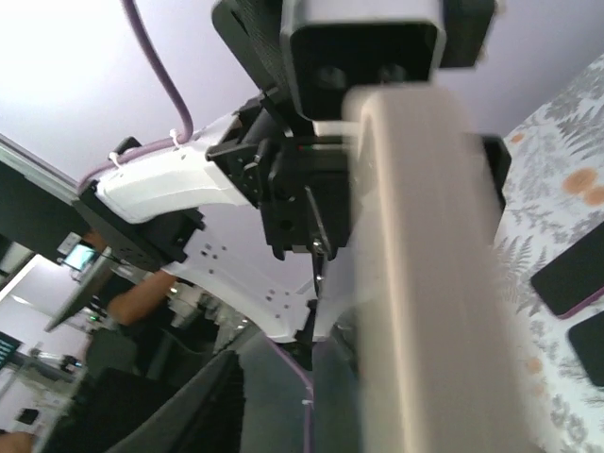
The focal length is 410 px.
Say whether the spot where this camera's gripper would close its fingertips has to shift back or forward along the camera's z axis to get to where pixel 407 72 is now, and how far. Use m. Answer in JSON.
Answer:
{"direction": "forward", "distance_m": 0.022}

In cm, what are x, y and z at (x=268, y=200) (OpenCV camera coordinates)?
(-1.4, -1.1, 17.5)

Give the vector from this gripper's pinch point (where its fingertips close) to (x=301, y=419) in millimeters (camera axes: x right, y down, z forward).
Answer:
(-7, 296, 595)

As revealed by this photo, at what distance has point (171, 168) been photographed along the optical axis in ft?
1.109

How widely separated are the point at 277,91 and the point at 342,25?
13.0 centimetres

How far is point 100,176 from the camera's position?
0.406m

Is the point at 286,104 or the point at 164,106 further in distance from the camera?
the point at 164,106

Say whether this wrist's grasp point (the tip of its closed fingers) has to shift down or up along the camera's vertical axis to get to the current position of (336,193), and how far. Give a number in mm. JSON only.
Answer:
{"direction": "up", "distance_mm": 47}

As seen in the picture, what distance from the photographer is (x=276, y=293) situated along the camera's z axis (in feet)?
1.789

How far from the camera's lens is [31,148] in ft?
2.610

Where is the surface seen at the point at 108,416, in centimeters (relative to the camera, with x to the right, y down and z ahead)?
(-64.0, 62.9, 135.6)

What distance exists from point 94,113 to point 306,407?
0.646 m

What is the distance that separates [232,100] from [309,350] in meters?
0.449

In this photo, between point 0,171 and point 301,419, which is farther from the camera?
point 0,171

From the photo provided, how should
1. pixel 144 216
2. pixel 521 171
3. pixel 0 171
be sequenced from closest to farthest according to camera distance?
pixel 144 216 → pixel 521 171 → pixel 0 171

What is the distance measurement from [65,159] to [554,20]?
0.910 meters

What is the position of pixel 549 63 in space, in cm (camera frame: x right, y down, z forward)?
(42.6, -27.9, 67.2)

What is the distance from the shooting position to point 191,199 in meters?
0.357

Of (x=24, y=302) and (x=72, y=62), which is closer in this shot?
(x=72, y=62)

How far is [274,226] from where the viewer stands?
0.182 meters

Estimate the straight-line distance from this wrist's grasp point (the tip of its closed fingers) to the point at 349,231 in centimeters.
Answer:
6.3

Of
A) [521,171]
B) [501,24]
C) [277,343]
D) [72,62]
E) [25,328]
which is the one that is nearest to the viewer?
[277,343]

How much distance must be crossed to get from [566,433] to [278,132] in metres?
0.370

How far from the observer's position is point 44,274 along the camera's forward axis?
3.707 meters

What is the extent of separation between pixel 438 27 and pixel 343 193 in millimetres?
62

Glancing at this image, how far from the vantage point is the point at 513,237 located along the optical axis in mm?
541

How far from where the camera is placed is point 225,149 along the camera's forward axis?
0.921 feet
